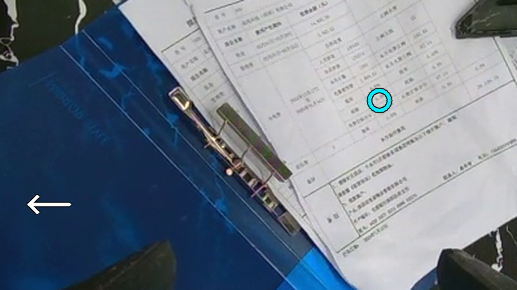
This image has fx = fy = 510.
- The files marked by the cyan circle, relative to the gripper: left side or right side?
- right
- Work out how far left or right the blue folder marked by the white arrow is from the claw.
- left by 17.8 centimeters
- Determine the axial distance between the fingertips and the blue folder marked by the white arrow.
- 11.6 centimeters
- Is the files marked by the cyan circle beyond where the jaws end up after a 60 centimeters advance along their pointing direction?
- no
